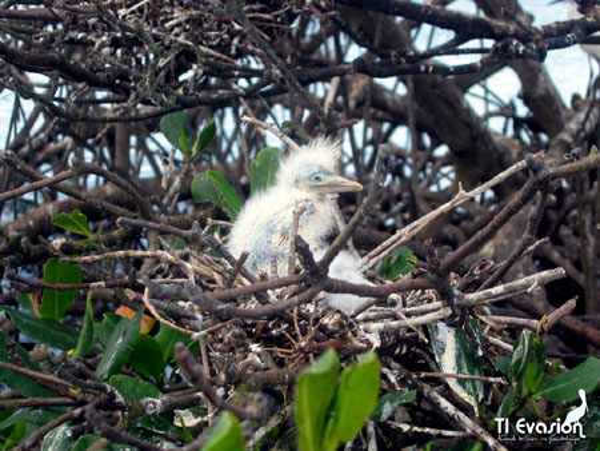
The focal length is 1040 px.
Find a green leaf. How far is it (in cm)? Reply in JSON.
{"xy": [458, 360], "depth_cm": 95.6}
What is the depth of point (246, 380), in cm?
80.9
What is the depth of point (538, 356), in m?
0.935
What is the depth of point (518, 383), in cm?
93.1
